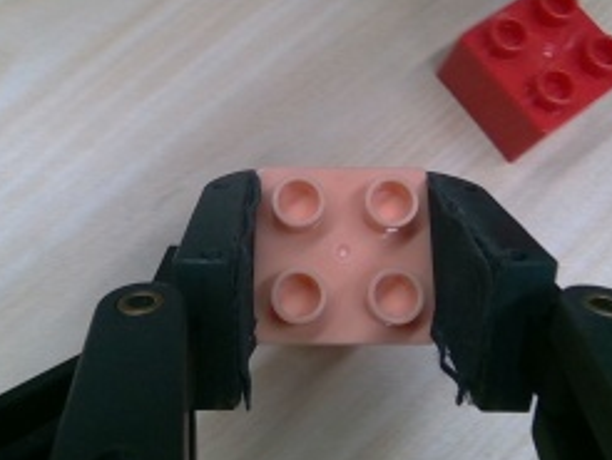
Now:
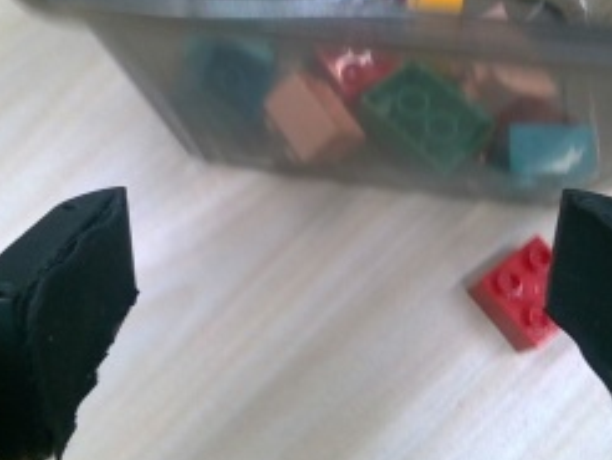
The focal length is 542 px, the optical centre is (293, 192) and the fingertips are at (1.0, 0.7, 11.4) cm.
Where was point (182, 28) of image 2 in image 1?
out of view
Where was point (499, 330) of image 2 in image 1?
[482, 129]
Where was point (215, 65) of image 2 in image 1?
out of view
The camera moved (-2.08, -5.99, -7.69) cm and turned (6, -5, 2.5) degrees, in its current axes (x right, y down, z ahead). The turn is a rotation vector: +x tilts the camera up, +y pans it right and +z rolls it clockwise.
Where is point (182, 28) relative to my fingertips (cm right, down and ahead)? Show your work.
In image 1: out of view, so can't triangulate
Estimated depth ≈ 12.6 cm
Right of the camera = (x - centre x) · depth / focal length = (182 - 293) · 12.6 / 542 = -2.6 cm
Down from the camera = (y - centre y) · depth / focal length = (28 - 192) · 12.6 / 542 = -3.8 cm
Offset = (right, down, depth) - fingertips = (-2.6, -3.8, 12.6) - (1.0, 0.7, 11.4) = (-3.6, -4.5, 1.2) cm
Is that point where the fingertips would close? no
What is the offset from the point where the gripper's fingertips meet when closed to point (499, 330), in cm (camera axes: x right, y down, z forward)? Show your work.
In image 1: (482, 129)
Lens distortion: small
Without the rotation = (482, 129) rotated by (-6, 5, -2.5) degrees = (533, 175)
Parallax in y = 175 - 330 = -155 px
Pixels from centre = 175 - 192 = -17 px
Depth = (focal length · move down - pixels from centre · move ahead) / parallax = (542 · (-5.99) - (-17) · (-7.69)) / (-155) = (-3246.58 - 130.73) / (-155) = -3377.31 / (-155) = 21.8 cm
Right of the camera = (x - centre x) · depth / focal length = (499 - 293) · 21.8 / 542 = 8.3 cm
Down from the camera = (y - centre y) · depth / focal length = (330 - 192) · 21.8 / 542 = 5.6 cm
Offset = (right, down, depth) - fingertips = (8.3, 5.6, 21.8) - (1.0, 0.7, 11.4) = (7.3, 4.9, 10.4) cm
Is that point where the fingertips would close? no
